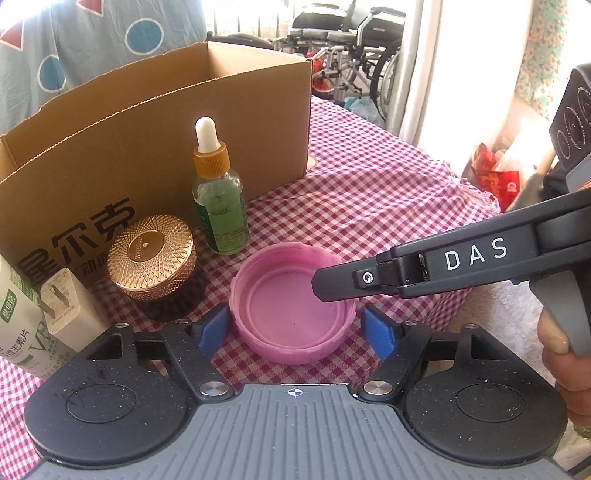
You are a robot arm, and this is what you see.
Tell me the distance between the camera and the spot at pixel <105, 172>.
1) 0.06m 2) 0.61m 3) 0.13m 4) 0.28m
3) 0.13m
From the camera, how far is the spot at pixel <365, 391>?
1) 0.12m 2) 0.06m
2) 0.06m
Could you estimate how far the spot at pixel <128, 235> is from the camera?
1) 0.02m 2) 0.14m 3) 0.07m 4) 0.04m
2) 0.14m
